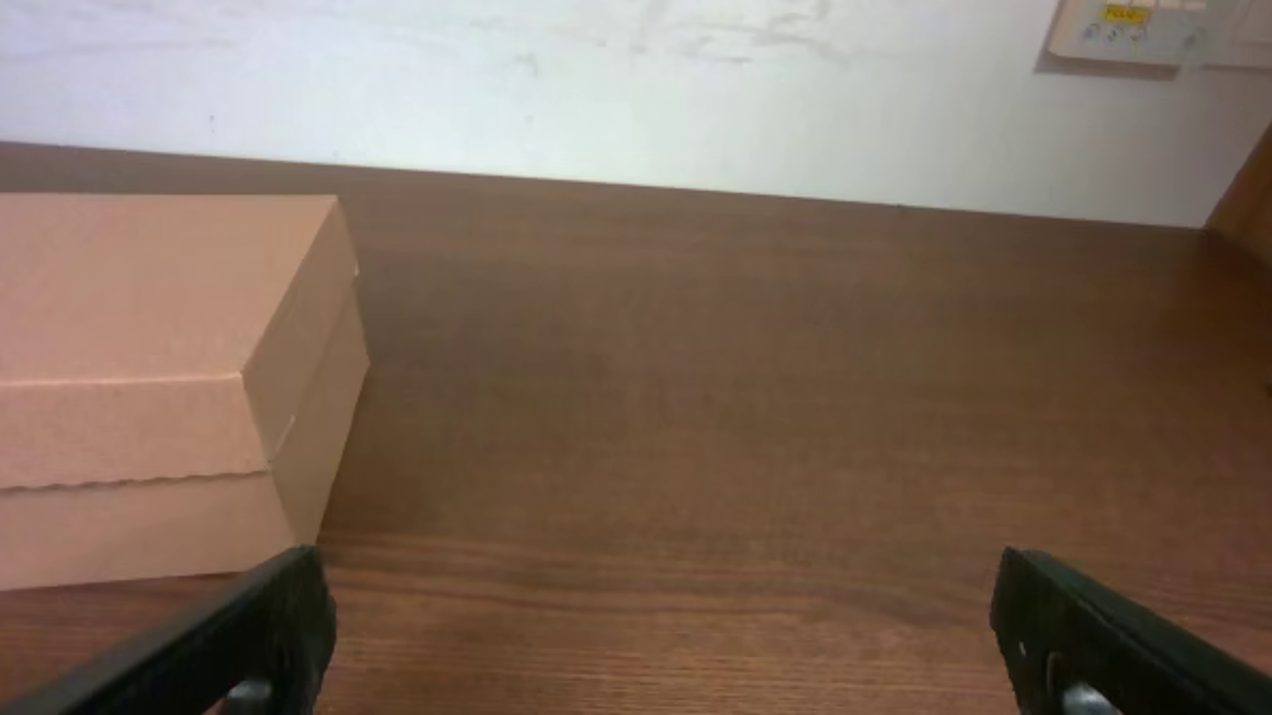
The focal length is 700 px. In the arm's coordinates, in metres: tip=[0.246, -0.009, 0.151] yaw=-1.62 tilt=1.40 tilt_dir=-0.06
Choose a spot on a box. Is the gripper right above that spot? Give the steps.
Box: at (176, 343)
Going straight down, the gripper lands: below the image
Offset right in the image: about -0.156 m
Offset up in the image: about 0.121 m
Image right, in the arm's axes = (cos(yaw), sin(yaw)) = (cos(-1.62), sin(-1.62)) = (-0.049, -0.999)
Image up, in the arm's axes = (-sin(yaw), cos(yaw)) = (0.999, -0.049)
Move = offset right * image right + offset up * image up = -0.156 * (-0.049, -0.999) + 0.121 * (0.999, -0.049) = (0.129, 0.150) m
Goal = tip + move = (0.246, -0.009) + (0.129, 0.150) = (0.375, 0.141) m
Length of the move = sqrt(0.129^2 + 0.150^2) = 0.198 m
Lined up (within 0.02 m)? 0.198 >= 0.02, so no
